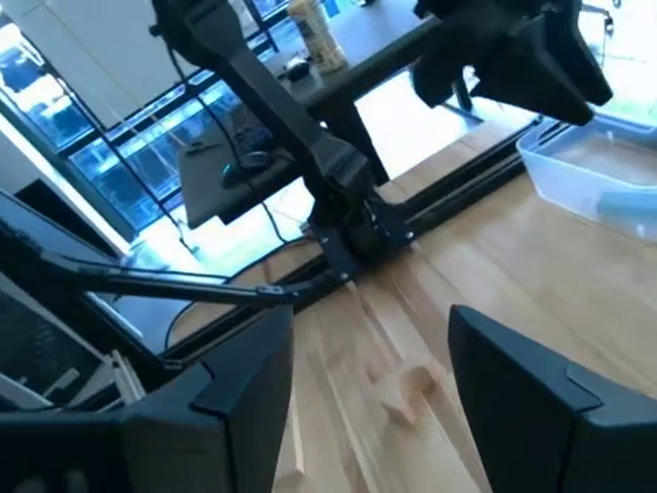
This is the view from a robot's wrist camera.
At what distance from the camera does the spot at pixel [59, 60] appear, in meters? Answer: 2.92 m
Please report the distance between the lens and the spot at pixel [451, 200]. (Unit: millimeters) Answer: 649 mm
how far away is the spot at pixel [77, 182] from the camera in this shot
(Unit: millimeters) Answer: 3396 mm
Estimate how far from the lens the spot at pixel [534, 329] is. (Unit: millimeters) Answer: 445 mm
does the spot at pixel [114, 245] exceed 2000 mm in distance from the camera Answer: yes
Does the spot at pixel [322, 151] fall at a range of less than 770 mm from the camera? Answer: yes
